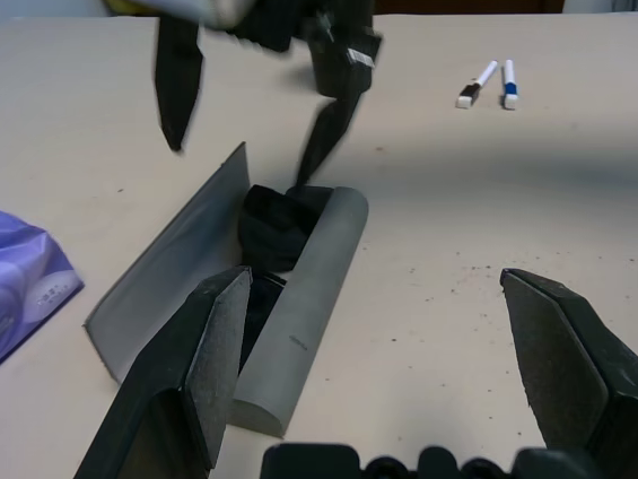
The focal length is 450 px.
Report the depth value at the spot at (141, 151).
40.4 cm from the camera.
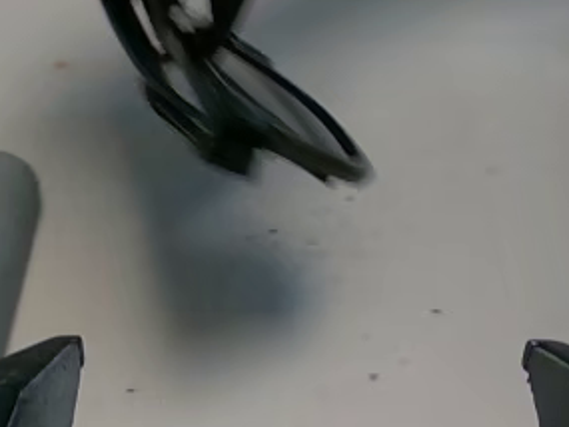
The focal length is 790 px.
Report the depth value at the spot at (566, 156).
26.8 cm from the camera.
